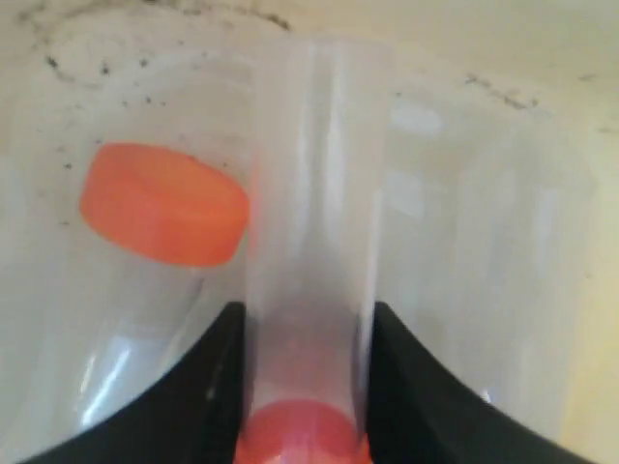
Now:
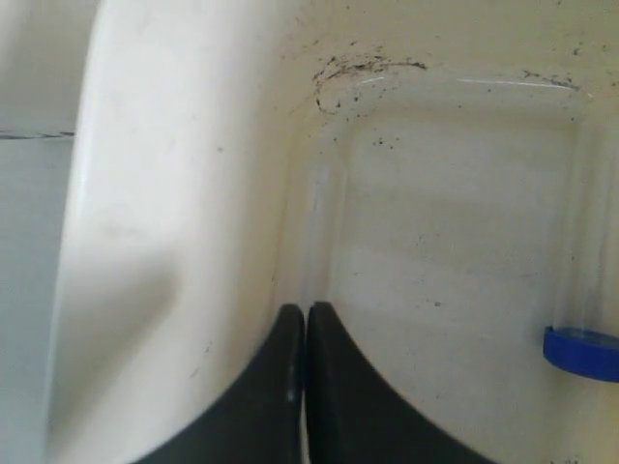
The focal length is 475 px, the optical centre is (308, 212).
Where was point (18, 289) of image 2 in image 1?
out of view
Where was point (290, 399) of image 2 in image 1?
on the gripper
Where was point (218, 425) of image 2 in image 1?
on the gripper
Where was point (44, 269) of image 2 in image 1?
out of view
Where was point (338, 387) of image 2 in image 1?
on the gripper
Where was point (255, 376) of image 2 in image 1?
on the gripper
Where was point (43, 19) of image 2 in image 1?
out of view
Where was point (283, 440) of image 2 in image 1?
on the gripper
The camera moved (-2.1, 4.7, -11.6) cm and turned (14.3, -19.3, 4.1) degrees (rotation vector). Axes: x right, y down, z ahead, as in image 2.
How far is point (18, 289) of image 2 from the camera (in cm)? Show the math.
Match in image 1: out of view, so can't triangulate
Depth by eye ~ 31.0 cm
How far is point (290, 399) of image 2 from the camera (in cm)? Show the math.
Match in image 1: it moves with the camera, so can't triangulate
Depth by eye ~ 7.6 cm
